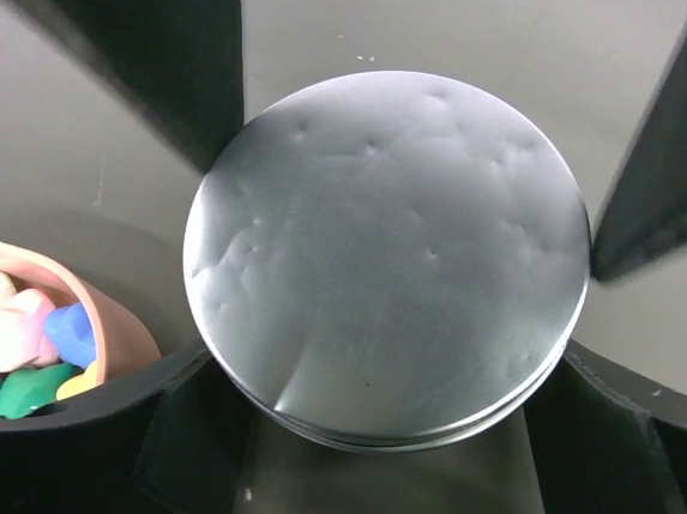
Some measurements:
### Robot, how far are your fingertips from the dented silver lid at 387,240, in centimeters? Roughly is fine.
Estimated at 7 centimeters.

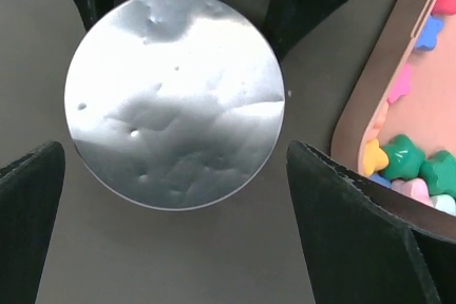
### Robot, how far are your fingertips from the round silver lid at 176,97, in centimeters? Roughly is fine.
Estimated at 2 centimeters.

